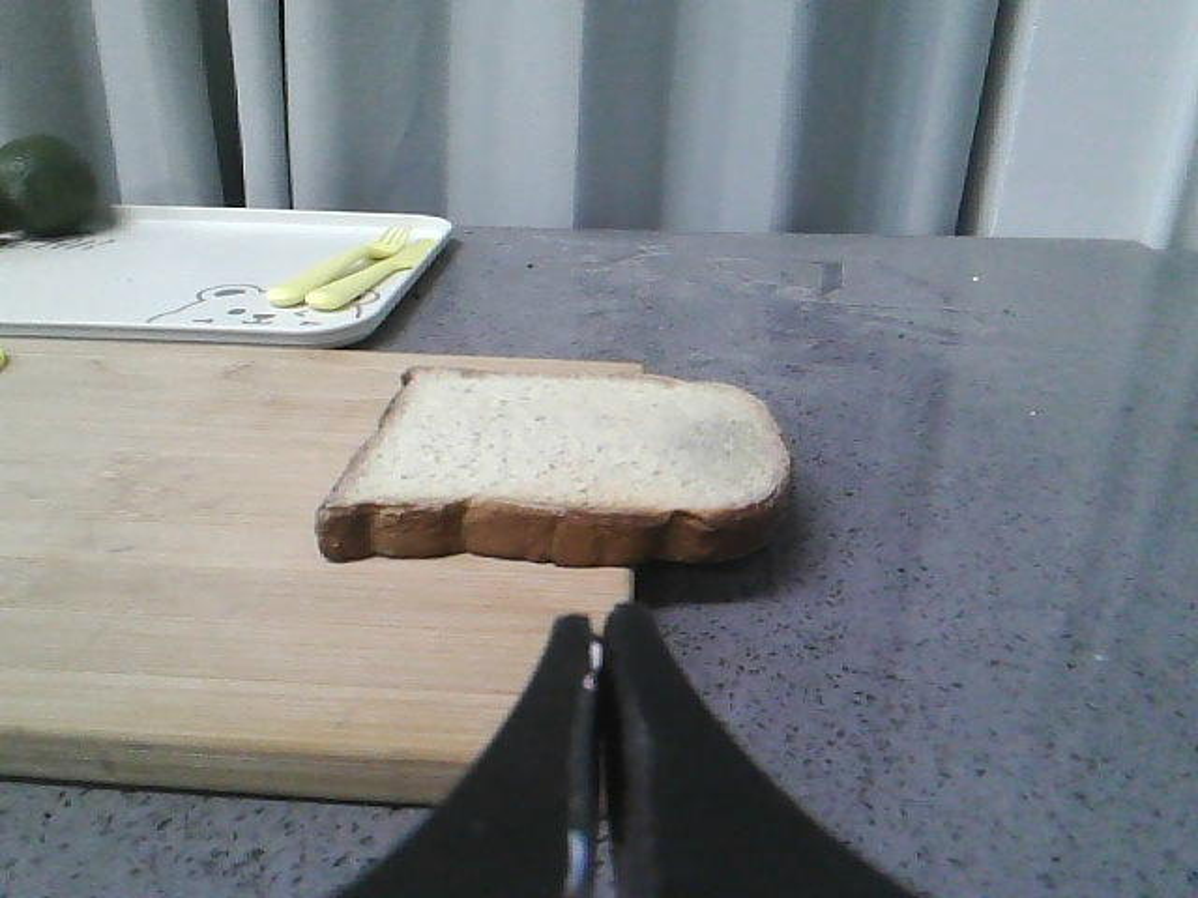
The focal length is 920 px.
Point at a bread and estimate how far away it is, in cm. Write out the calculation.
Position in the image: (564, 461)
Edge pixels: (348, 463), (788, 473)
Span in pixels = sqrt((788 - 348)**2 + (473 - 463)**2) = 440 px
True span ~ 13.6 cm
Distance from the camera = focal length * true span / span in pixels = 920 * 13.6 / 440 = 28.4 cm
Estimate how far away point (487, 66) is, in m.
0.720
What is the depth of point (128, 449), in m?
0.328
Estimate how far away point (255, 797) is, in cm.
20.9
